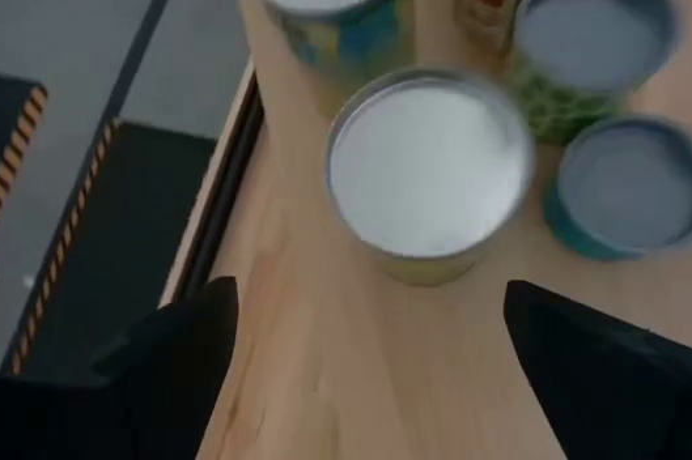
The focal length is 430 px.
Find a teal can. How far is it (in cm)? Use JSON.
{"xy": [347, 26], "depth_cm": 17.1}
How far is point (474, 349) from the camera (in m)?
0.214
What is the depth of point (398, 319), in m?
0.225
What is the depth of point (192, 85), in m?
1.517
